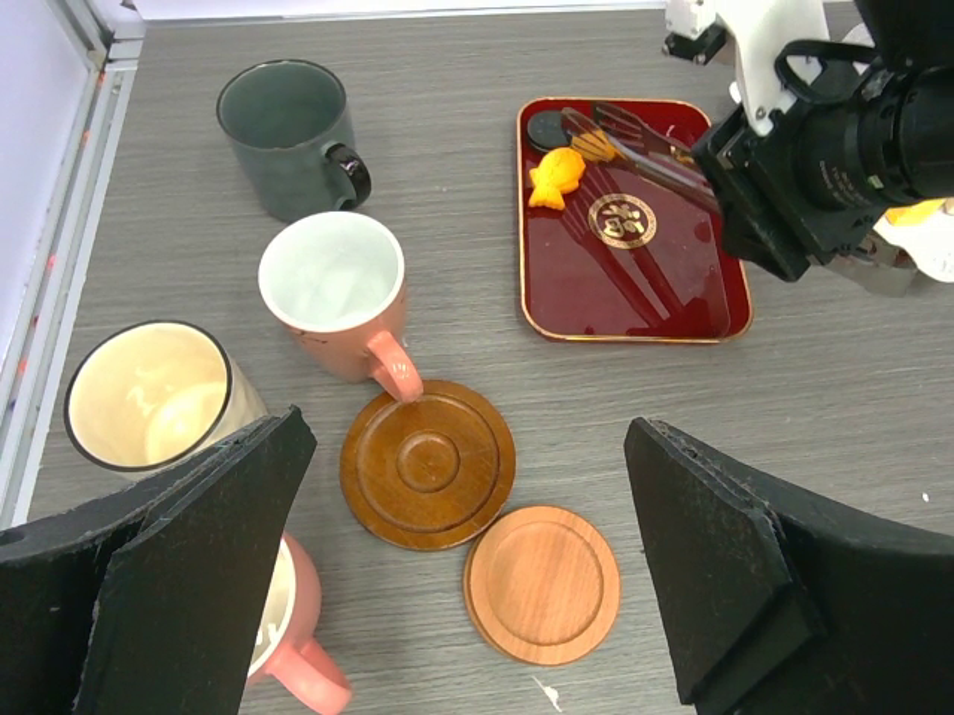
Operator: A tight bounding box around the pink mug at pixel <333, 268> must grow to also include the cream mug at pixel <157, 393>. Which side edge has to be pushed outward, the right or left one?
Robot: Left
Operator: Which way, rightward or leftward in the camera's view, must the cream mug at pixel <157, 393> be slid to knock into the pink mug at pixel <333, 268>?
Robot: Rightward
